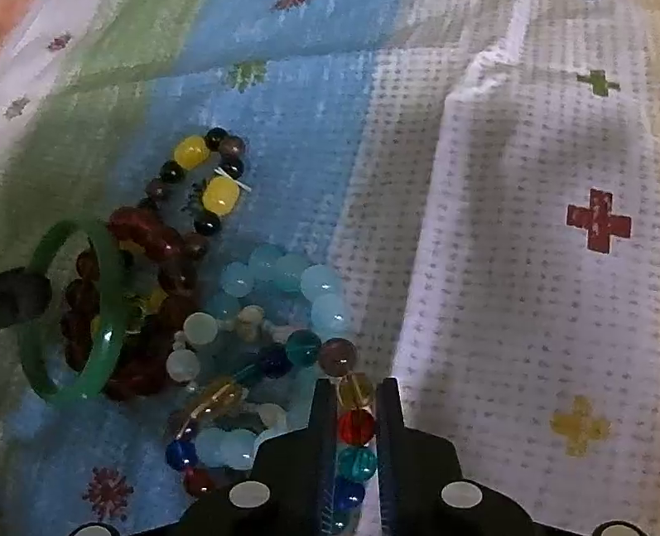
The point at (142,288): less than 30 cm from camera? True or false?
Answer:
true
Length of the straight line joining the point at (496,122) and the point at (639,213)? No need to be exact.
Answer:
6 cm
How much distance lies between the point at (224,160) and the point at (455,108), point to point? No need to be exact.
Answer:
9 cm
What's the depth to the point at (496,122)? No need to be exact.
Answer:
16 cm
